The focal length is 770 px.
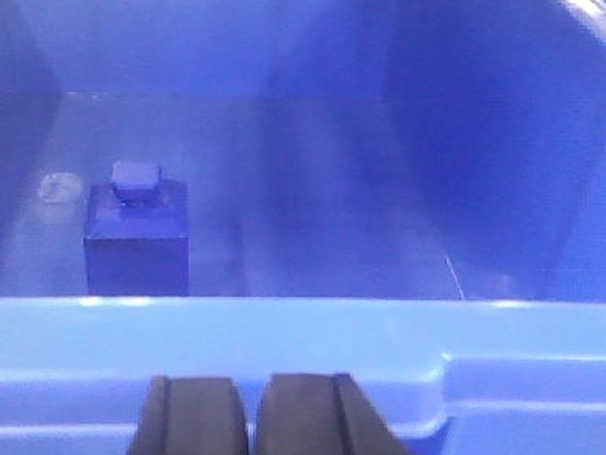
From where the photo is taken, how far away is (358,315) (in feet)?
0.51

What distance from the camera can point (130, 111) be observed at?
0.57m

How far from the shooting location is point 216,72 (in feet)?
1.96

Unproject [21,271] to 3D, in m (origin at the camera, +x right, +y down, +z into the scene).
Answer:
(-0.150, 0.023, 0.405)

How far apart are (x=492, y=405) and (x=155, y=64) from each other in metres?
0.48

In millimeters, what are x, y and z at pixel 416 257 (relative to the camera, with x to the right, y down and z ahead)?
(64, 17, 445)

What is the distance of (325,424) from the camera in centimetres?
9.7

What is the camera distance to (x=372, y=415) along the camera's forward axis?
10.0cm

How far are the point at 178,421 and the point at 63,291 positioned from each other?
0.32 metres

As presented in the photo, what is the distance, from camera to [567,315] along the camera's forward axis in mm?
157

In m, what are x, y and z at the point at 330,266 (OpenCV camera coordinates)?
(0.015, 0.022, 0.435)

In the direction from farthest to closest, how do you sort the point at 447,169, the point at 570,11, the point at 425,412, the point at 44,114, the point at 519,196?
the point at 44,114 > the point at 447,169 > the point at 519,196 > the point at 570,11 > the point at 425,412

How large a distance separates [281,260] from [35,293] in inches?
5.29

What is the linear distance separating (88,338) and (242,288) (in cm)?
27.5

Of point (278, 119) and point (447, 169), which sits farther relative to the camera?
point (278, 119)

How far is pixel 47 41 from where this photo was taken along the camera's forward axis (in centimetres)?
56.7

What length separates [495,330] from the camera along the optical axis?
6.24 inches

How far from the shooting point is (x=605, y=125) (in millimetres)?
287

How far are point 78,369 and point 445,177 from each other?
0.36 metres

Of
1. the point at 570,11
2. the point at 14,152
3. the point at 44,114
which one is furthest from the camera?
the point at 44,114

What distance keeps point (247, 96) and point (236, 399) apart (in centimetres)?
52.2

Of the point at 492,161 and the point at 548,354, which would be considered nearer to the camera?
the point at 548,354

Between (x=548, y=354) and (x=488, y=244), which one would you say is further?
(x=488, y=244)
